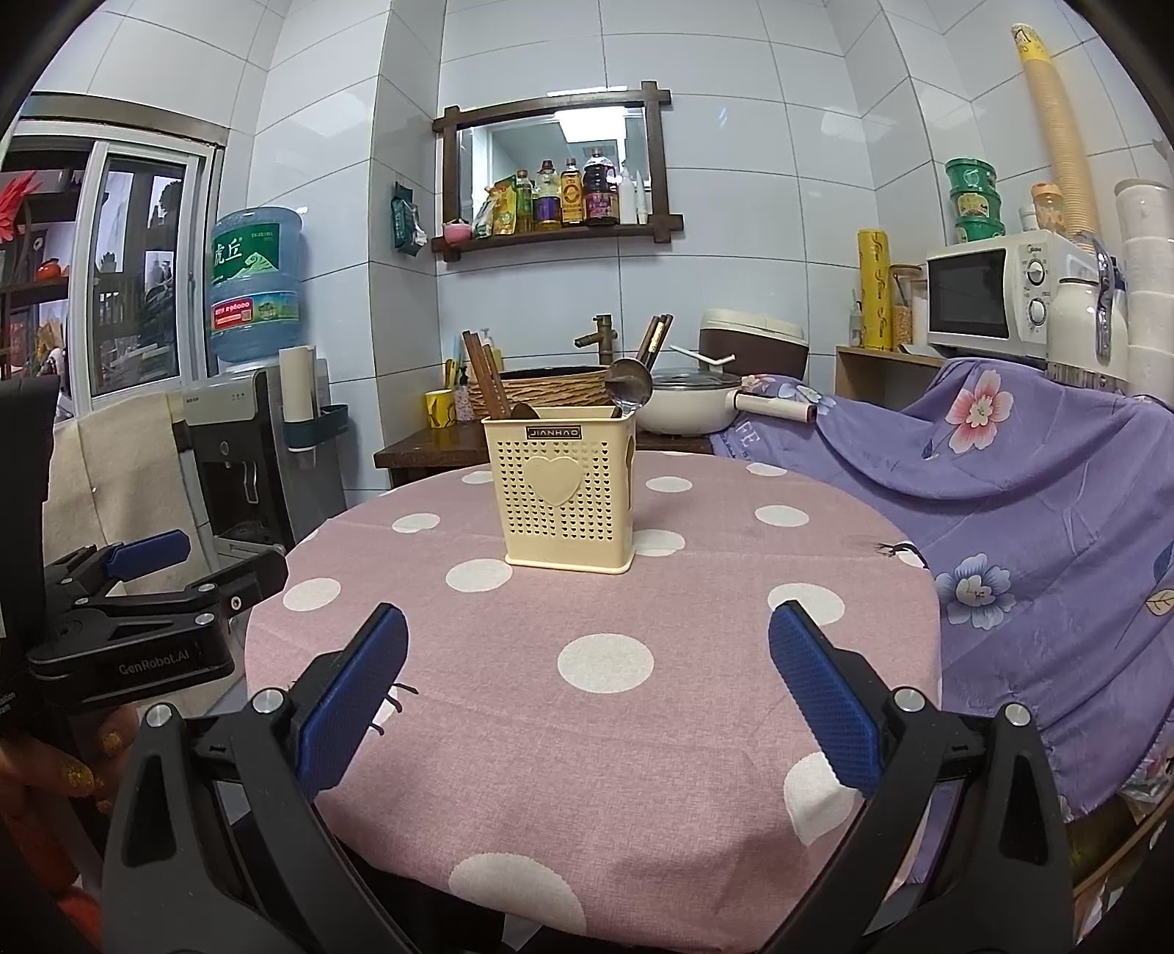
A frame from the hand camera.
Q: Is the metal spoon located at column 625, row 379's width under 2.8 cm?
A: No.
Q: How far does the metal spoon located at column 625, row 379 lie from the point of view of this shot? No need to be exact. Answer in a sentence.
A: I'd say 41 cm.
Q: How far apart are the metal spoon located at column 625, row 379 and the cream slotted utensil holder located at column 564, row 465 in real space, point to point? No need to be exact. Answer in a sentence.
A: My estimate is 10 cm.
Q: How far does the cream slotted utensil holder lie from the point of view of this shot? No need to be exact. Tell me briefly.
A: Approximately 42 cm.
